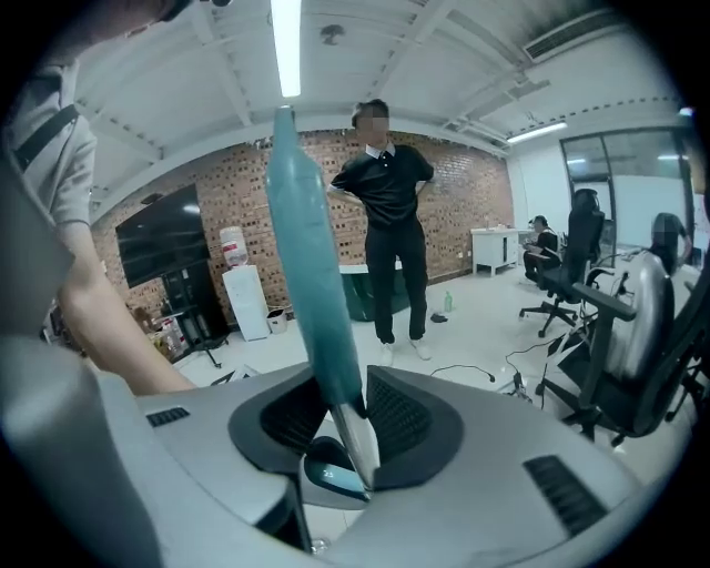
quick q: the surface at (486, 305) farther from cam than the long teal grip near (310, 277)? Yes.
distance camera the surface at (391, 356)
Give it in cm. Approx. 119.2 cm.
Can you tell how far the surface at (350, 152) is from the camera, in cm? Approx. 190.8 cm.
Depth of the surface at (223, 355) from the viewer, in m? Approx. 1.516 m.
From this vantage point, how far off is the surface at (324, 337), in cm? Approx. 7.6 cm.
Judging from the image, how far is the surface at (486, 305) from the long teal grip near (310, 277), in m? Approx. 2.227 m.
